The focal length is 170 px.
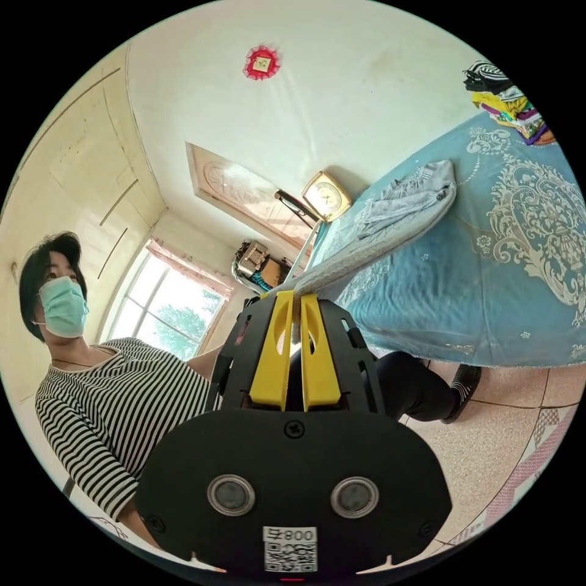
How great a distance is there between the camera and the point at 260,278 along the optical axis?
8.739 feet

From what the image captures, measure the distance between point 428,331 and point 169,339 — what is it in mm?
3855

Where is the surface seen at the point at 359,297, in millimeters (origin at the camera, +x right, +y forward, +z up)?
(221, 548, 0)

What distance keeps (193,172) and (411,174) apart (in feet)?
7.710

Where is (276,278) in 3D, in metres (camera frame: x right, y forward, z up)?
(-0.287, 2.766, 0.318)

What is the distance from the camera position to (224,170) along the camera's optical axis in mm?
1481

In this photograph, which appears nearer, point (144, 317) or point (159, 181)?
point (159, 181)

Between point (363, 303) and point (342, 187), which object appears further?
point (342, 187)

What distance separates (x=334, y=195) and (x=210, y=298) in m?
2.866

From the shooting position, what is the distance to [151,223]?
250.4 cm

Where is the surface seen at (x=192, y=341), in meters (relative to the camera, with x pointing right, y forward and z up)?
(-2.027, 3.004, -0.880)

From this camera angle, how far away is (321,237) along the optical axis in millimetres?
1370

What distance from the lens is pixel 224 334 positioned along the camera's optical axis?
303.4 centimetres

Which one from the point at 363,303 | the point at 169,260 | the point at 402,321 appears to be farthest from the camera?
the point at 169,260

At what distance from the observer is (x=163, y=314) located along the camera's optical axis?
2.830 metres

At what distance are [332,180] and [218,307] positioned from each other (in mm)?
2851

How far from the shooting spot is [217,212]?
2234 millimetres

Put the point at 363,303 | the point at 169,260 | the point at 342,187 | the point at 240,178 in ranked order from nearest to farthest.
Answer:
the point at 363,303, the point at 342,187, the point at 240,178, the point at 169,260

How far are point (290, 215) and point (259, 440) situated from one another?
2021mm

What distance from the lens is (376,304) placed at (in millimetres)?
475

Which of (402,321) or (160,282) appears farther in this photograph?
(160,282)

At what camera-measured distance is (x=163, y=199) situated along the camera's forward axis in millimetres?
2445

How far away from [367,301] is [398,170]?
2.785 ft
